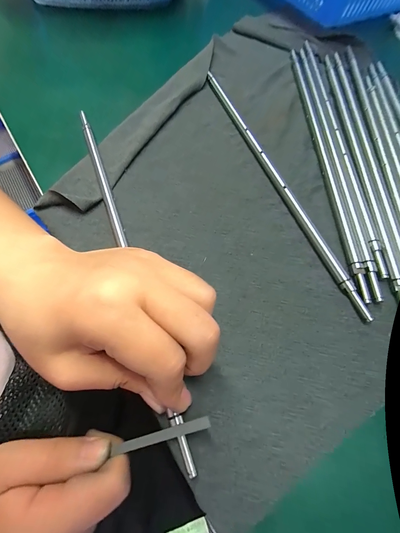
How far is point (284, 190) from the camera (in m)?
0.200
